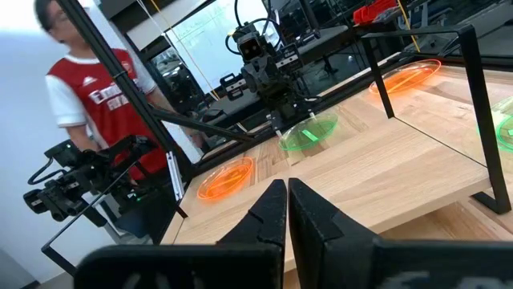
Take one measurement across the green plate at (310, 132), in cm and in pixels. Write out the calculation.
Real size ≈ 15.6 cm
Edges: (280, 147), (336, 119)
Apparent size = √((336 - 280)² + (147 - 119)²) = 63 px
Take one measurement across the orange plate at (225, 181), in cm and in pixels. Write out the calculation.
Real size ≈ 16.0 cm
Edges: (197, 194), (252, 167)
Apparent size = √((252 - 197)² + (194 - 167)²) = 61 px
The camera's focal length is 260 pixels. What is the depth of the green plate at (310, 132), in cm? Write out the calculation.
Distance = focal length · real size / apparent size = 260 · 15.6 / 63 = 64.4 cm
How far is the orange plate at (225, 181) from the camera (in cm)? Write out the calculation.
Distance = focal length · real size / apparent size = 260 · 16.0 / 61 = 68.2 cm
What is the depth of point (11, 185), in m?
2.462
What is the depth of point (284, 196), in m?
0.086
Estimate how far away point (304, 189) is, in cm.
9.3
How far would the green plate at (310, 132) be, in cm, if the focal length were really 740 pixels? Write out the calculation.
Distance = focal length · real size / apparent size = 740 · 15.6 / 63 = 183.2 cm
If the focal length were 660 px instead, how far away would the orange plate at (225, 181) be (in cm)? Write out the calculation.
Distance = focal length · real size / apparent size = 660 · 16.0 / 61 = 173.1 cm
